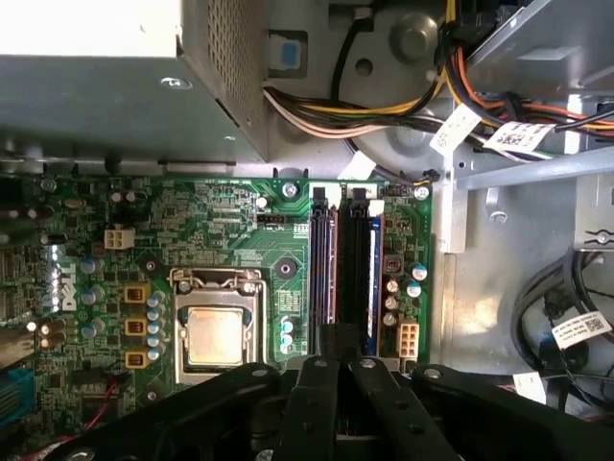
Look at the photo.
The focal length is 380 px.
What's the range from the camera to the power supply box at 106,78?
7.6cm
camera to the processor socket at 213,334 distance pls
20.8cm
What's the depth of point 204,87 in this frame?
8.2cm
is point 263,133 further away than 44cm from cam
no
Quick one: point 20,105 or the green motherboard at 231,231, which is farther out from the camera?
the green motherboard at 231,231
distance from point 158,257 to the processor socket at 213,334?
5.2cm
Report the depth value at point 158,257.
20.9cm
Give the 3D distance separating the power supply box at 106,78 and the green motherboard at 231,231.
13.6cm
